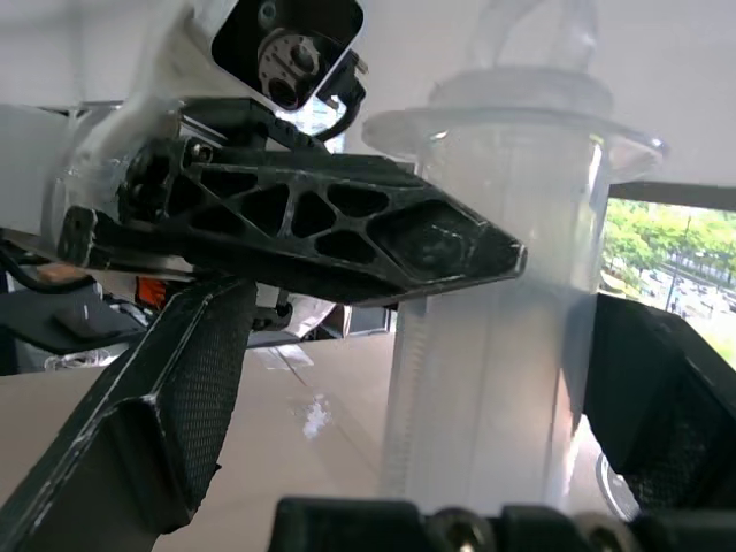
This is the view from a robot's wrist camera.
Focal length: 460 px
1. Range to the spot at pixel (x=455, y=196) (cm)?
8.3cm
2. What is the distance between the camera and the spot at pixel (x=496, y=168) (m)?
0.083m
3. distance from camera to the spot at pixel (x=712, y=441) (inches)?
2.4in
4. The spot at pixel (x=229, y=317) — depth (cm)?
8.1cm
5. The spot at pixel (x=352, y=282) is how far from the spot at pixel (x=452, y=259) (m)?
0.019m
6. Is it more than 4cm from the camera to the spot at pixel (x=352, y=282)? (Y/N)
Y
